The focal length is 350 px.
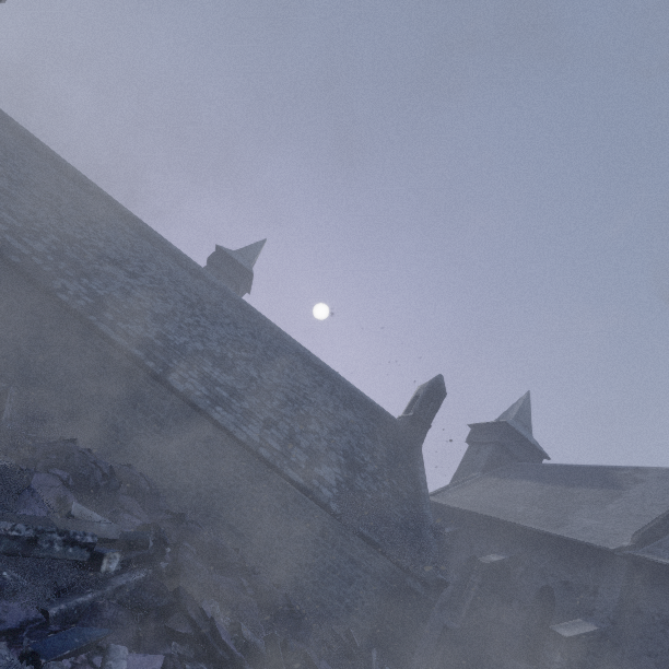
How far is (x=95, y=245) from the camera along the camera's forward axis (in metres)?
15.3

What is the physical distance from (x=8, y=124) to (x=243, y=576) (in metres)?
26.1

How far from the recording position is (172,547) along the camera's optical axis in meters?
5.87

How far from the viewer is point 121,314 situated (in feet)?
41.8

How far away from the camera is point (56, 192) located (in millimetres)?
16832

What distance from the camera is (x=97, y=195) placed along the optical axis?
19.4 meters

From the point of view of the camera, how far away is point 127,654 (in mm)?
3692

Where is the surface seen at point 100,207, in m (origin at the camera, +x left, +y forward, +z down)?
(12.59, 18.67, -6.82)

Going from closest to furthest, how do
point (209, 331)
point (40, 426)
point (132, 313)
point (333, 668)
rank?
point (333, 668) → point (40, 426) → point (132, 313) → point (209, 331)

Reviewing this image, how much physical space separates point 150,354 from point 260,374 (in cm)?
463

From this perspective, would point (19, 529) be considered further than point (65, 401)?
No

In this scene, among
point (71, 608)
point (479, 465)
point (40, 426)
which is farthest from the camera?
point (479, 465)

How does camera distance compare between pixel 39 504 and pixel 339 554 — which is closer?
pixel 39 504

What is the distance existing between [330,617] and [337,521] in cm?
268

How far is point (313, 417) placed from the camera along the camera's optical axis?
1524cm

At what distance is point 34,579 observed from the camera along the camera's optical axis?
375 centimetres

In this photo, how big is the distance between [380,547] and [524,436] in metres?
19.0

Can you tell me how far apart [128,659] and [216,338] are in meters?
12.4

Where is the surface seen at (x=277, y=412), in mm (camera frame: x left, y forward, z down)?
(2303, 13924, 3135)

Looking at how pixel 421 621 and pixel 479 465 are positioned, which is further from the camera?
pixel 479 465

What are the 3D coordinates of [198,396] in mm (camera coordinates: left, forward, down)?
(4679, 11926, 2129)

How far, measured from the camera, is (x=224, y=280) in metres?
31.8

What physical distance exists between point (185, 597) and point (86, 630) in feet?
4.36
